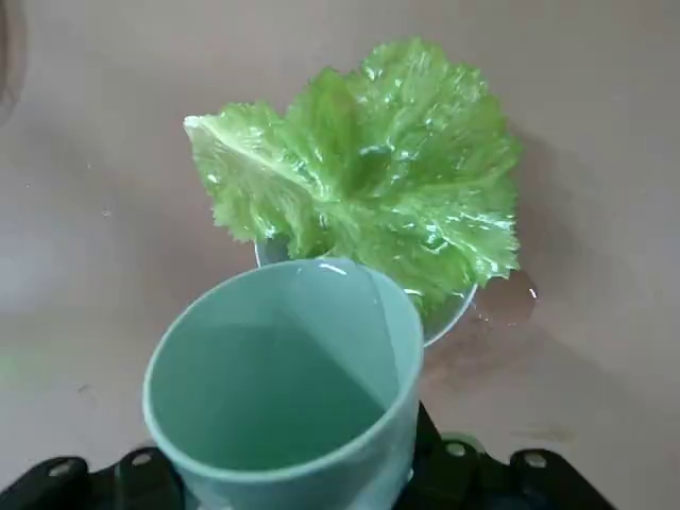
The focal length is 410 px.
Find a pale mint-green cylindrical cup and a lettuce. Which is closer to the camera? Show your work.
Pale mint-green cylindrical cup: pixel (282, 392), depth ~ 15.2 cm
Lettuce: pixel (380, 170), depth ~ 17.8 cm
Compare the depths: 15.2 < 17.8
Closer: pale mint-green cylindrical cup
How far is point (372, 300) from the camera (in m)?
0.13
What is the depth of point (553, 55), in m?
0.20
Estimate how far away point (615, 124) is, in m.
0.19
